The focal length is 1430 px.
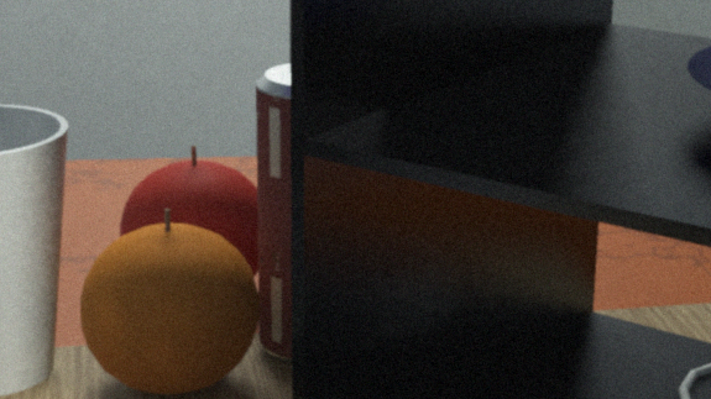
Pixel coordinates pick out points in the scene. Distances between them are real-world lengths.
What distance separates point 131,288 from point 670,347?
255 mm

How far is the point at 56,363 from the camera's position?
26.20 inches

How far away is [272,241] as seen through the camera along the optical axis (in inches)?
25.47

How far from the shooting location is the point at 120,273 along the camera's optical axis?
1.990 feet

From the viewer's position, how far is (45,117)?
0.65 meters

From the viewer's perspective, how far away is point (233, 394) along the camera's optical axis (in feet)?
2.09

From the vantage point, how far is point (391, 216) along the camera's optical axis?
21.13 inches

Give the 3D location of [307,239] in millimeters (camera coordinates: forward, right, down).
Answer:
(495, -17, 14)

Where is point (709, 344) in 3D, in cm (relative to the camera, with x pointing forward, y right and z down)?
(67.6, 16.8, 6.9)

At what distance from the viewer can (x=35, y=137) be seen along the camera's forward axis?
65.5 cm

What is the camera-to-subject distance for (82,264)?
78.2cm

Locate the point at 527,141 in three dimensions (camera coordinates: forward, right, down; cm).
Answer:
(48.2, 5.8, -2.0)

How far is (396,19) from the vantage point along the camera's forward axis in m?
0.51
